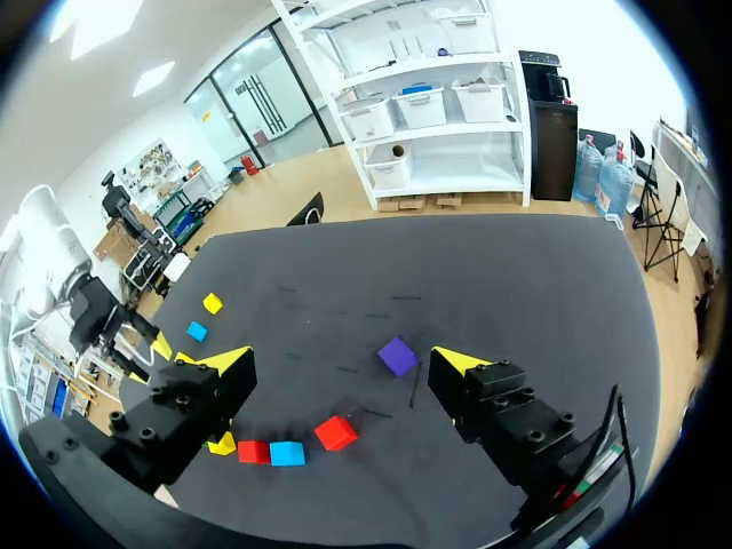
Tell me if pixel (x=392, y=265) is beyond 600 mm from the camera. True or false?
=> False
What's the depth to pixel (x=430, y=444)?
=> 190 mm or so.
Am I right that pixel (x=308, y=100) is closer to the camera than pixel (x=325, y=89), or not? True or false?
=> False
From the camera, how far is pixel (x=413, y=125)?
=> It's 1195 mm away.
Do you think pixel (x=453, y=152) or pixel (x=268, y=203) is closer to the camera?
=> Pixel (x=453, y=152), it seems.
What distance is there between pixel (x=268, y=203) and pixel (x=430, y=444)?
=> Just about 3036 mm.
